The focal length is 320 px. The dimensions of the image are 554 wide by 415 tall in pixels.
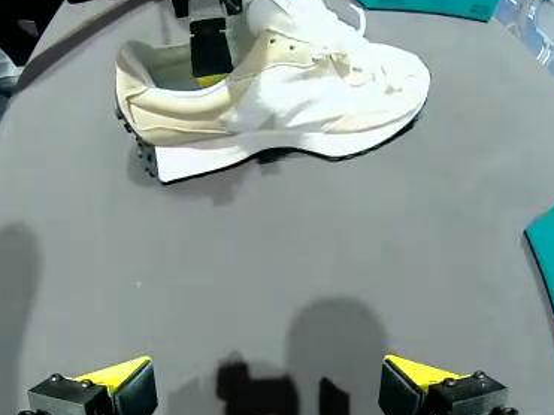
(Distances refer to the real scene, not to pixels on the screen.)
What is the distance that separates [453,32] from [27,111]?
687 millimetres

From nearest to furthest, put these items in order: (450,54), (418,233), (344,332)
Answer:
1. (344,332)
2. (418,233)
3. (450,54)

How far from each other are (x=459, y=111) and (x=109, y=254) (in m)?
0.398

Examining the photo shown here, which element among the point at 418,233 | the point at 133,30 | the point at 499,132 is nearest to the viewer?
the point at 418,233

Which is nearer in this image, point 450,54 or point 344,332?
point 344,332

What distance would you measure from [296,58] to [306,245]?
0.462 feet

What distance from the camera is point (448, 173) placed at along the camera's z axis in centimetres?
27.6

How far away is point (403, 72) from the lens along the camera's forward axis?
0.257 meters

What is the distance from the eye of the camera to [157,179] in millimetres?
277

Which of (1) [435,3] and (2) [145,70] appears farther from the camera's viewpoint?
(1) [435,3]

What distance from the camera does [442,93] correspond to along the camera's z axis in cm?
33.4

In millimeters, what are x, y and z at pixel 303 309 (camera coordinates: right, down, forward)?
(20, 73, 219)

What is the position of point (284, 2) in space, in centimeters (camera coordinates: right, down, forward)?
(0.6, -13.6, 17.7)

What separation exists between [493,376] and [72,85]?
595 millimetres

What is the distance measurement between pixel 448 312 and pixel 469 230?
0.080 metres

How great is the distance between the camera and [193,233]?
9.85 inches

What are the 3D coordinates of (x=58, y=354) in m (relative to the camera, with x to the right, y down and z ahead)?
(-0.185, 0.117, 0.199)

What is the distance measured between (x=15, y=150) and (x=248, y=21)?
0.352m

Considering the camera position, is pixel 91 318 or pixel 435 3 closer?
pixel 91 318

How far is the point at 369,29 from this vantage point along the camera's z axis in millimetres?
403

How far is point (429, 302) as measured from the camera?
0.717ft

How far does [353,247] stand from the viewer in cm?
24.2

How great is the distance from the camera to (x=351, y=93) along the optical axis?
0.246m
